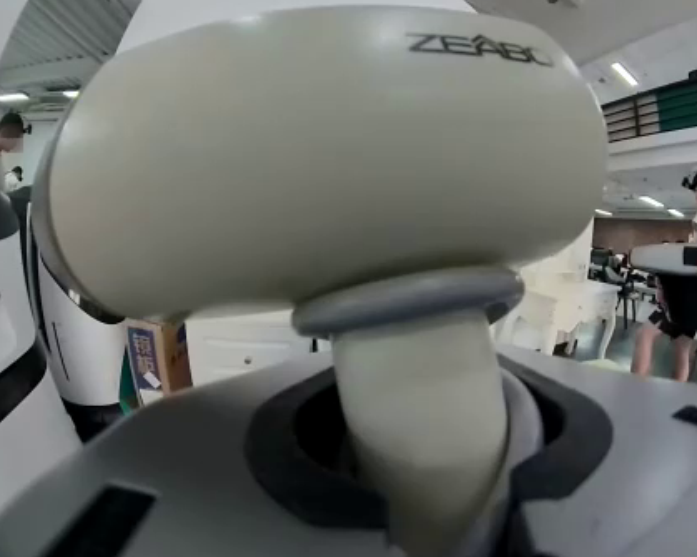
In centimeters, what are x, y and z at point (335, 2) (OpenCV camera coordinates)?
(-21.8, -164.7, 100.8)

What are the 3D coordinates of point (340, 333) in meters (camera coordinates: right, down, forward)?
(-0.002, 0.015, 0.072)

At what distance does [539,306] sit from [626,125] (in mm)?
4166

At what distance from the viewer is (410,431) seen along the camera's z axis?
68mm

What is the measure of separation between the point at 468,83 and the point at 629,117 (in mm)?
5312

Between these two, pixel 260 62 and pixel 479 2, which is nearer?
pixel 260 62

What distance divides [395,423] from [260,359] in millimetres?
927

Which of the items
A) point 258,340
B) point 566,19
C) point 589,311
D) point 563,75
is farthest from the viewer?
point 566,19

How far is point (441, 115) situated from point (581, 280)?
2.374m

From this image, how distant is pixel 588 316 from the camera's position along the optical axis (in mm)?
1260

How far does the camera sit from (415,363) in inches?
2.57

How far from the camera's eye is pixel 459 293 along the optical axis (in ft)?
0.190

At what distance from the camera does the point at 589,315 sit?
126.1 cm

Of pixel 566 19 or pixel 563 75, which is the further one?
pixel 566 19

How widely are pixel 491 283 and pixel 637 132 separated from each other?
5.119 m

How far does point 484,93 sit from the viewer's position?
0.040 meters

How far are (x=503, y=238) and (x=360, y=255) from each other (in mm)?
37

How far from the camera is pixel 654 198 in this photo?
97.72 inches

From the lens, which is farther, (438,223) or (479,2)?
(479,2)

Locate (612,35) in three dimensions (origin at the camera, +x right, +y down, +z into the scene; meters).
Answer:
(4.551, -4.294, 1.462)

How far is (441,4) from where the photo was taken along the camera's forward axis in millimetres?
1044

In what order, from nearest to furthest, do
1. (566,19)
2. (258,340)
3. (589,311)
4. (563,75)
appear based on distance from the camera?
(563,75) < (258,340) < (589,311) < (566,19)

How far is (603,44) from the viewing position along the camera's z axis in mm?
1758
